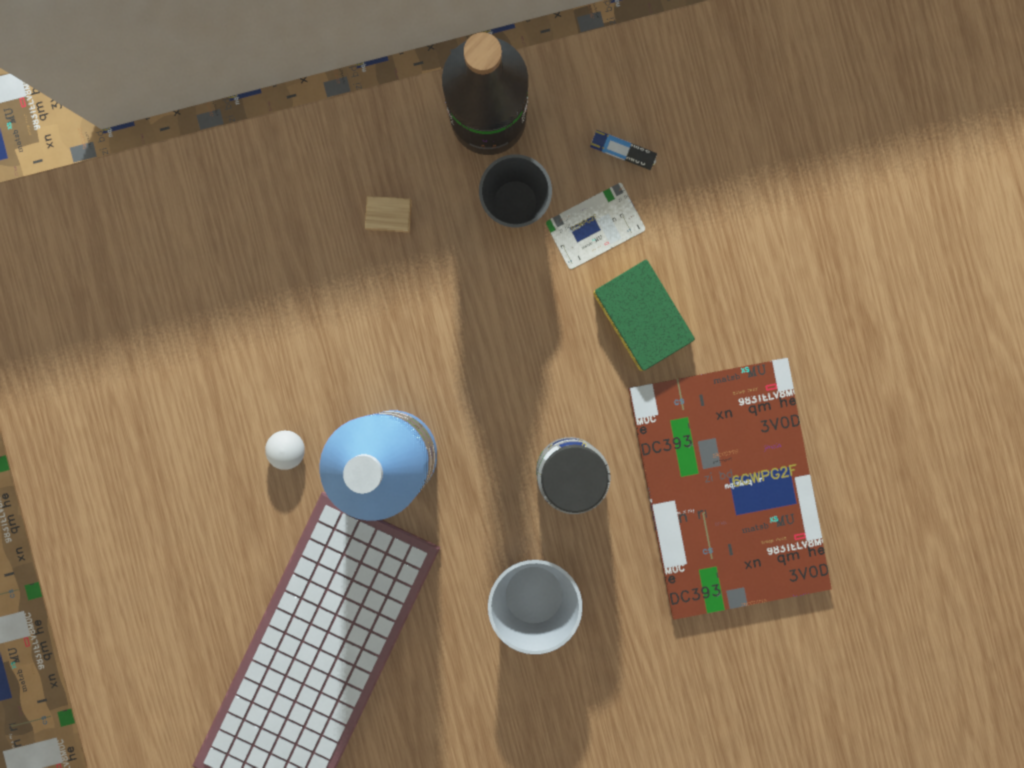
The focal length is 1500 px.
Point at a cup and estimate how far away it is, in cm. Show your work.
Pixel: (515, 190)
Opposite edges: (479, 190), (551, 190)
Apparent size = 551 - 479 = 72 px
Real size ~ 6.8 cm
Distance from the camera = focal length * real size / apparent size = 1500 * 6.8 / 72 = 141.7 cm
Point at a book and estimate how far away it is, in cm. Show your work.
Pixel: (730, 488)
Opposite edges: (707, 373), (752, 604)
Apparent size = sqrt((752 - 707)**2 + (604 - 373)**2) = 235 px
Real size ~ 23.4 cm
Distance from the camera = focal length * real size / apparent size = 1500 * 23.4 / 235 = 149.4 cm
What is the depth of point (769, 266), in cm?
149.5
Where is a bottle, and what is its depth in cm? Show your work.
Pixel: (377, 464)
Opposite edges: (341, 426), (413, 497)
Apparent size = sqrt((413 - 341)**2 + (497 - 426)**2) = 101 px
Real size ~ 8.4 cm
Distance from the camera = focal length * real size / apparent size = 1500 * 8.4 / 101 = 124.8 cm
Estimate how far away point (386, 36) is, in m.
2.194
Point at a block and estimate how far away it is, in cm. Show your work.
Pixel: (388, 214)
Opposite edges: (366, 212), (410, 215)
Apparent size = sqrt((410 - 366)**2 + (215 - 212)**2) = 44 px
Real size ~ 4.3 cm
Distance from the camera = focal length * real size / apparent size = 1500 * 4.3 / 44 = 146.6 cm
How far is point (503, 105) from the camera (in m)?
1.290
